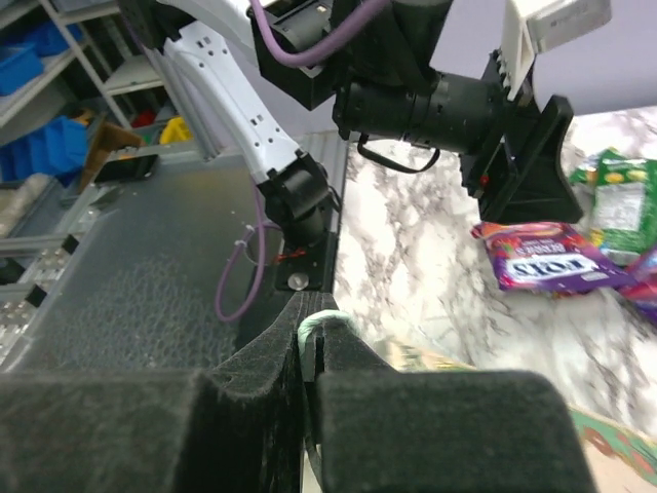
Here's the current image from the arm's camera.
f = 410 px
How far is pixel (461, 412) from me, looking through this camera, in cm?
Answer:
That's 3 centimeters.
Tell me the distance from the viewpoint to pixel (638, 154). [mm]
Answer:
I'd say 602 millimeters.
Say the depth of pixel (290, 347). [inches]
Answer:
Roughly 4 inches from the viewpoint.
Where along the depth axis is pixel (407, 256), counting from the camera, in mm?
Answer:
That's 574 millimeters.
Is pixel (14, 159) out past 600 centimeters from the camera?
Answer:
No
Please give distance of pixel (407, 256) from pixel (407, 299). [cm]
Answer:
approx 7 centimeters
